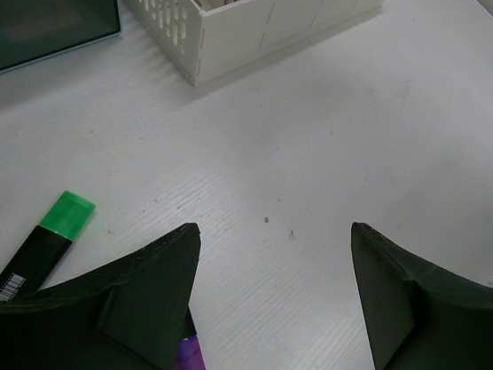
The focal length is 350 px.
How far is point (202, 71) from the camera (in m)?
0.335
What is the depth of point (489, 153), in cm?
45.5
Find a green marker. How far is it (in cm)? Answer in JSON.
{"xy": [48, 242], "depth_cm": 24.7}
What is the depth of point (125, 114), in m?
0.317
